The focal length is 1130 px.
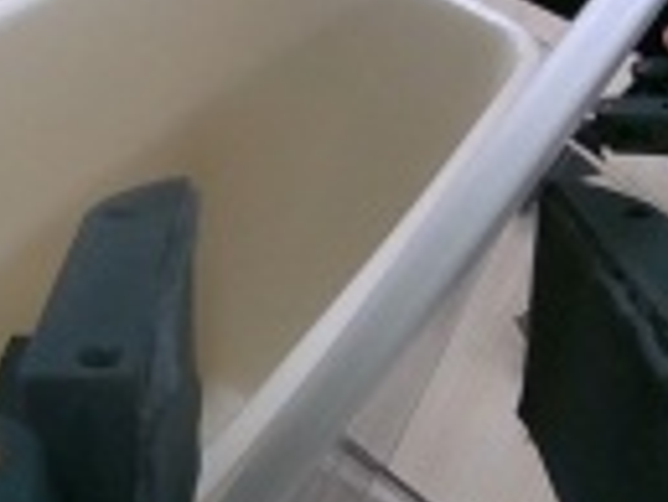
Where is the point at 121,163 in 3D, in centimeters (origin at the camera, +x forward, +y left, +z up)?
(22.4, 4.3, 1.8)

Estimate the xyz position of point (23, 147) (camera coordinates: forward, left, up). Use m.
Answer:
(0.192, 0.054, 0.018)

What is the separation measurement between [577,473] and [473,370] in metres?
0.260

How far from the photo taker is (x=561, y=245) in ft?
0.337

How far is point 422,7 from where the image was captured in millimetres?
225

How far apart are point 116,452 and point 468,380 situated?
281mm

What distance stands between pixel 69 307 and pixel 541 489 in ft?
0.859

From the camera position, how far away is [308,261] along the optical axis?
253 millimetres

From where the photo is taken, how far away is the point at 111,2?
20.0 cm

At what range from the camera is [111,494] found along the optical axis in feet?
0.257

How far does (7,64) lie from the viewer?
0.180 meters

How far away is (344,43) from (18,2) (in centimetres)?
7.4

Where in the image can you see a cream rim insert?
(535, 131)

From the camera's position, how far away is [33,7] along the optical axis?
0.598 feet

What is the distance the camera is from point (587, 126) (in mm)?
398
